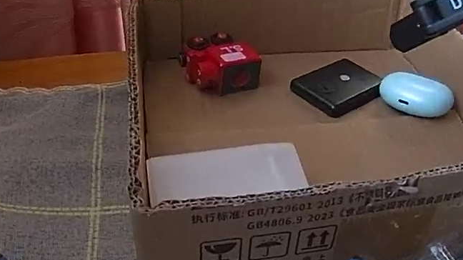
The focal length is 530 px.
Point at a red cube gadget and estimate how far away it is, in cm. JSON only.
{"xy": [218, 64], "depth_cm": 39.9}
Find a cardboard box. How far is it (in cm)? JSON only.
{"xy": [396, 181], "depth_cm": 23.9}
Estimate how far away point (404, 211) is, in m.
0.250
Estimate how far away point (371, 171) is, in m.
0.335
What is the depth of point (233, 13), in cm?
44.2
